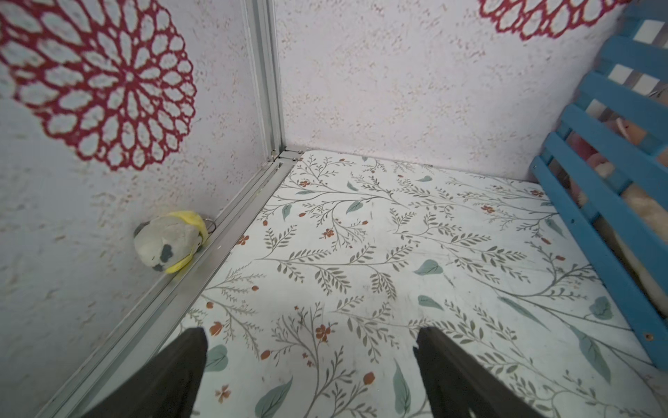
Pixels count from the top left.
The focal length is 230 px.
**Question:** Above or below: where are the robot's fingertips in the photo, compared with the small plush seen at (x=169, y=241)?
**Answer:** below

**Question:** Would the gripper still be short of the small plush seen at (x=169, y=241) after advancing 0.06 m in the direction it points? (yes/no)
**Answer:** yes

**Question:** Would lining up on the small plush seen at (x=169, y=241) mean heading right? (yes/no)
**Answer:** no

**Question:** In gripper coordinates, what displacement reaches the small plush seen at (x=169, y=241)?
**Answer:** left 0.161 m, down 0.059 m, forward 0.150 m

